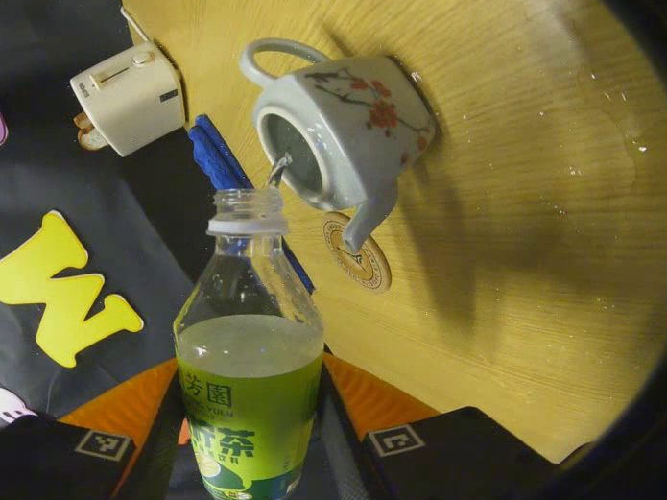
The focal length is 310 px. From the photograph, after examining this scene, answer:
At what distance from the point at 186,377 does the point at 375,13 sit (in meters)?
0.189

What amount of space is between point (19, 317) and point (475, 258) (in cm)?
80.4

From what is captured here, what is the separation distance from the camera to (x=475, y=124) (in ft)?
0.369

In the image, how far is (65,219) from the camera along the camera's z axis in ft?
1.378

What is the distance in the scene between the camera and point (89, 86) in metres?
0.245

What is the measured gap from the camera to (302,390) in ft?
0.334

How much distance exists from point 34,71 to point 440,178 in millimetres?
714

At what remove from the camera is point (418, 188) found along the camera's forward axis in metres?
0.172

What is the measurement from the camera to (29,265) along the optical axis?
0.387 m

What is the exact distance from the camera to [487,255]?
160 millimetres

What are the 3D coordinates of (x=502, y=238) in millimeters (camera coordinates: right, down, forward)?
(90, -5, 143)

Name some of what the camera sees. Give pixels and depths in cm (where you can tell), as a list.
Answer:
- blue cloth [218,156]
- teapot [341,130]
- water bottle [250,353]
- toaster [127,98]: 27.9 cm
- counter [495,267]: 15.9 cm
- coaster [358,252]

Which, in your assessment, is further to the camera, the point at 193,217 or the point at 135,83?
the point at 193,217

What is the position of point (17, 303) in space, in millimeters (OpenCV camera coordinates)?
(-655, 153, 384)

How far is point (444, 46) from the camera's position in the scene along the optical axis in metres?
0.093

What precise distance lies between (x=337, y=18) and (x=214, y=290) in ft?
0.515

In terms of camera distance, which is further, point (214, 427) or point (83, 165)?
point (83, 165)

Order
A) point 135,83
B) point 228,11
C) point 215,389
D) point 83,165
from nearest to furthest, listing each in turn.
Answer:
point 215,389 < point 228,11 < point 135,83 < point 83,165
